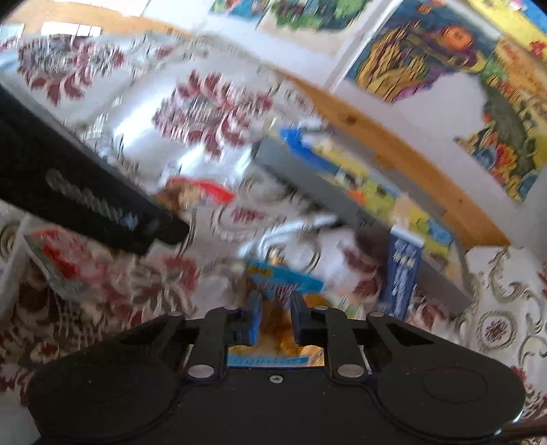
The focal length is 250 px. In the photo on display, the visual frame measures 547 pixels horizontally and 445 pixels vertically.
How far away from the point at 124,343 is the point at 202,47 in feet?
1.560

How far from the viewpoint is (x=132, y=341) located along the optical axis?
66 millimetres

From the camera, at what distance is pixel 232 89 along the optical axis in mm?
359

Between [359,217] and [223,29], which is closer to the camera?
[359,217]

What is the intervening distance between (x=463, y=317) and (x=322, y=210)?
0.238 metres

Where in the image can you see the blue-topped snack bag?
(282,279)

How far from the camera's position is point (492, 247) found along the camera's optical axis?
0.359 m

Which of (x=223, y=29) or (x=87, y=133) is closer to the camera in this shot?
(x=87, y=133)

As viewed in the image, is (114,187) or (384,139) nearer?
(114,187)

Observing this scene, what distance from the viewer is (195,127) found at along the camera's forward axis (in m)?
0.308

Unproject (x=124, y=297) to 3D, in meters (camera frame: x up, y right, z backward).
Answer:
(-0.046, -0.114, -0.163)

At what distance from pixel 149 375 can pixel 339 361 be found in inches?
1.93

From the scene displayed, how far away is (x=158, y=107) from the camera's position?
271mm

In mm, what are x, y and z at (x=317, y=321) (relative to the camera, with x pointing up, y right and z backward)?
(-35, 16, -98)

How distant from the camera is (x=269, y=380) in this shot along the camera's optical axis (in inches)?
2.12

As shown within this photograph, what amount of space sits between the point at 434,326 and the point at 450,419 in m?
0.256

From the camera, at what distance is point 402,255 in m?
0.250

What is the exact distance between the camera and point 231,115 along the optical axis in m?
0.337
